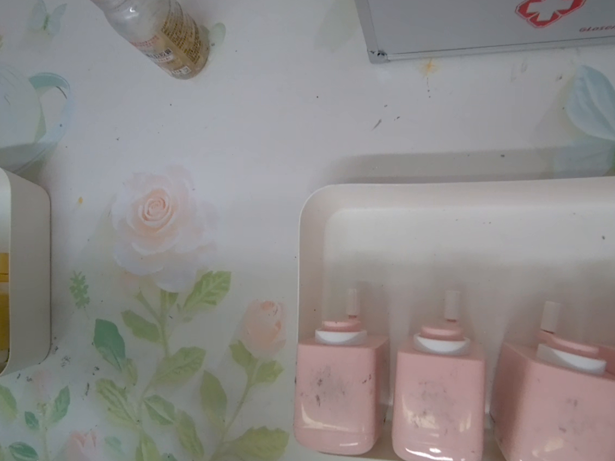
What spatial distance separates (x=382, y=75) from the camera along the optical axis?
0.319m

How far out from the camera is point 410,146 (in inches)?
11.93

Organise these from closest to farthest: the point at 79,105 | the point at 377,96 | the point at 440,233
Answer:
the point at 440,233 < the point at 377,96 < the point at 79,105

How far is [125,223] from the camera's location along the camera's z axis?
38.7cm

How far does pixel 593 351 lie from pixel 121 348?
0.391 meters

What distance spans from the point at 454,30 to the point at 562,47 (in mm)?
88

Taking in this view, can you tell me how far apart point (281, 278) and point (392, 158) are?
136mm

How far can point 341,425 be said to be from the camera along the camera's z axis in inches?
8.45

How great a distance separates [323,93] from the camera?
33.4 centimetres

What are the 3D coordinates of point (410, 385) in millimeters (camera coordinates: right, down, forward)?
(62, 86, 204)

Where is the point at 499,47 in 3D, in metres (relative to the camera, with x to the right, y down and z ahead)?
(0.150, -0.132, 0.281)

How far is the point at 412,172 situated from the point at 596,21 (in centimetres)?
15.3

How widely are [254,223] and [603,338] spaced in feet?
0.960

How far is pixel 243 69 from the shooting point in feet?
1.193

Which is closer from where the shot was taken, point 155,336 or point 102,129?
point 155,336

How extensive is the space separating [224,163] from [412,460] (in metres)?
0.279

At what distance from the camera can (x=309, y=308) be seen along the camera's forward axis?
0.288 metres

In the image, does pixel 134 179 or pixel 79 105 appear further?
pixel 79 105

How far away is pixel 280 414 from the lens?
310 millimetres

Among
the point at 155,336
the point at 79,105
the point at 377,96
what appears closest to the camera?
the point at 377,96

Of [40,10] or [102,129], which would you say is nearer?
[102,129]

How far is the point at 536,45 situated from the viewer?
273mm

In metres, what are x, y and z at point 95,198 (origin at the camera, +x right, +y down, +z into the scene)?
(-0.208, -0.027, 0.403)
